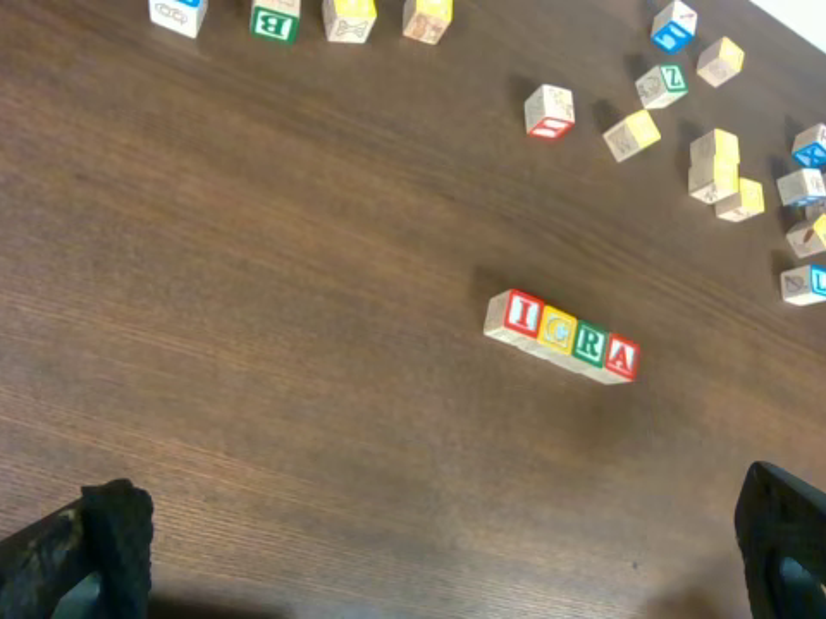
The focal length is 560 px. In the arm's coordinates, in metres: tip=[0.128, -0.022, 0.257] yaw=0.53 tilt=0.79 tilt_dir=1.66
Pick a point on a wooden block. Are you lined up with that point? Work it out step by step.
Wooden block: pixel (424, 33)
Spot straight below the gripper: (250, 462)
Offset right in the picture: about 0.106 m
Offset up in the picture: about 0.335 m
Picture right, in the arm's axes = (cos(yaw), sin(yaw)) = (cos(0.53), sin(0.53)) = (0.863, 0.506)
Picture up, in the arm's axes = (-sin(yaw), cos(yaw)) = (-0.506, 0.863)
Move = offset right * picture right + offset up * picture up = 0.106 * (0.863, 0.506) + 0.335 * (-0.506, 0.863) = (-0.078, 0.343) m
New position = tip + move = (0.128, -0.022) + (-0.078, 0.343) = (0.050, 0.321) m
Length of the move = sqrt((-0.078)^2 + 0.343^2) = 0.352 m
Lined up (within 0.02 m)? 0.352 >= 0.02, so no
